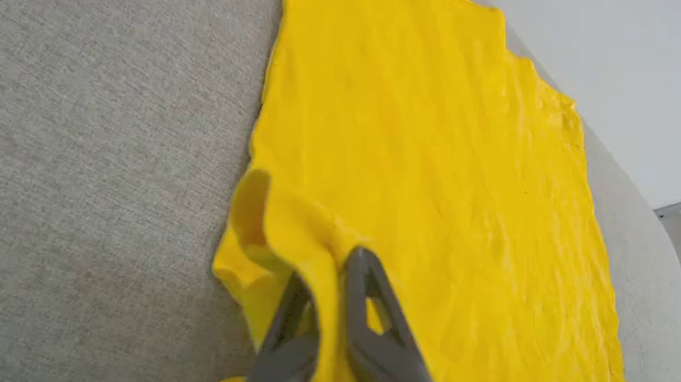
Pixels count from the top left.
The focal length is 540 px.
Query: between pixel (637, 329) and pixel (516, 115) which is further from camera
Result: Pixel (637, 329).
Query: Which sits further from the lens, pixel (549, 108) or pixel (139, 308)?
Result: Pixel (549, 108).
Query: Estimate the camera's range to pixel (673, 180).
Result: Around 1613 millimeters.
